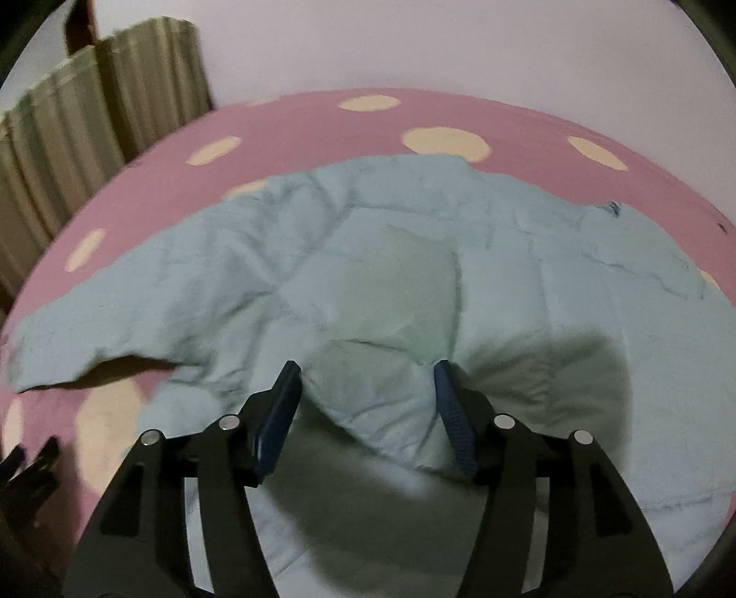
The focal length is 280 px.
### Less than 100 centimeters from the camera: is that where pixel (362, 87) is? Reply YES or NO.
YES.

### Where along the depth axis is pixel (249, 425), counting from the camera (centimetres)? Digits only.
7.3

### Measure the straight-line distance from pixel (480, 186) to pixel (534, 404). (Unit: centimetres) Digits only.
17.9

